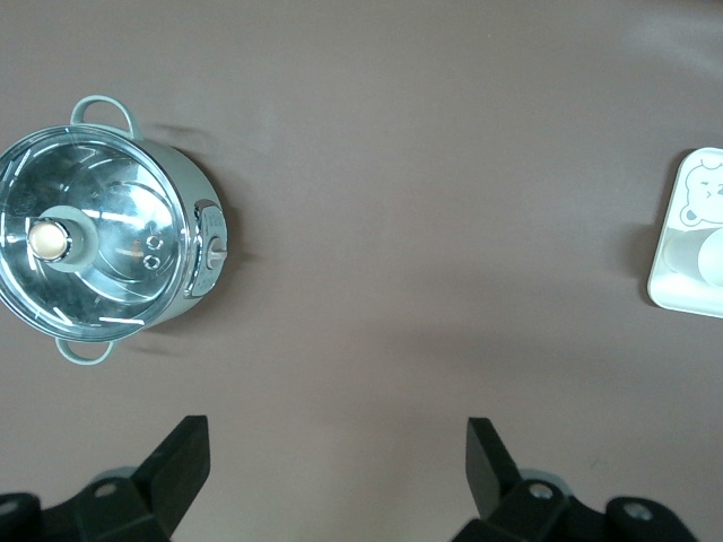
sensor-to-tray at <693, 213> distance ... 23.2 inches
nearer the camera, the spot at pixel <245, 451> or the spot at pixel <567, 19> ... the spot at pixel <567, 19>
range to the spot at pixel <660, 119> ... 22.8 inches
